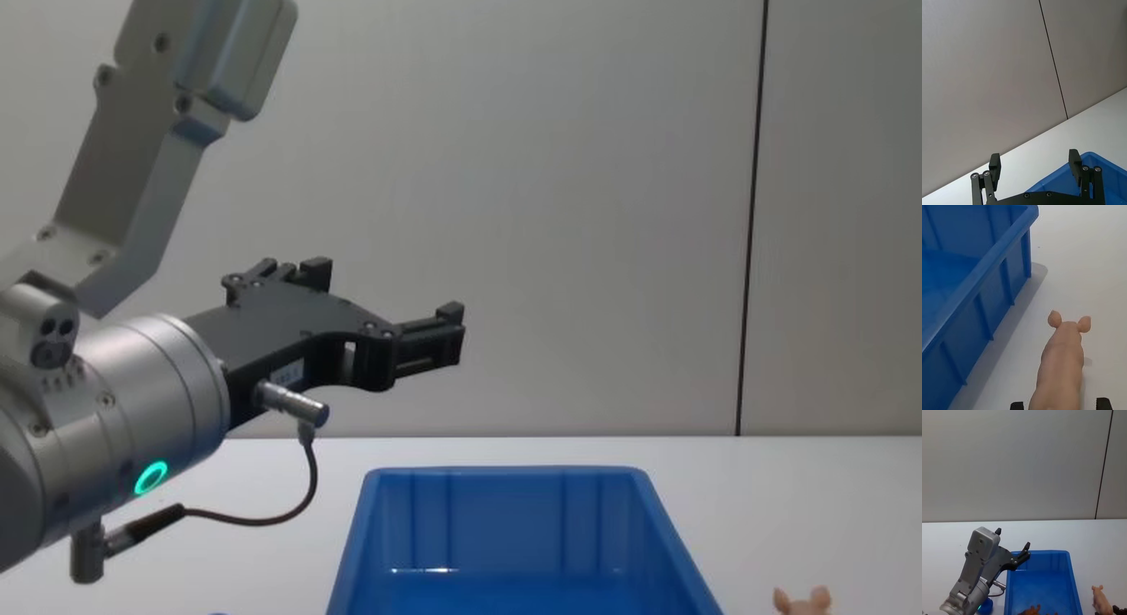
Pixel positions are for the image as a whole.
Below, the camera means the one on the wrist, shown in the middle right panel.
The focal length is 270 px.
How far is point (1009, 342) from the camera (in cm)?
23.8
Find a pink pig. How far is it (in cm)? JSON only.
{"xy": [1061, 383], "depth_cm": 15.3}
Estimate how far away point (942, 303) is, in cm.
26.2
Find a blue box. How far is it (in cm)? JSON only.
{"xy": [999, 280], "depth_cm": 22.2}
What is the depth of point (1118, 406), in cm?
19.9
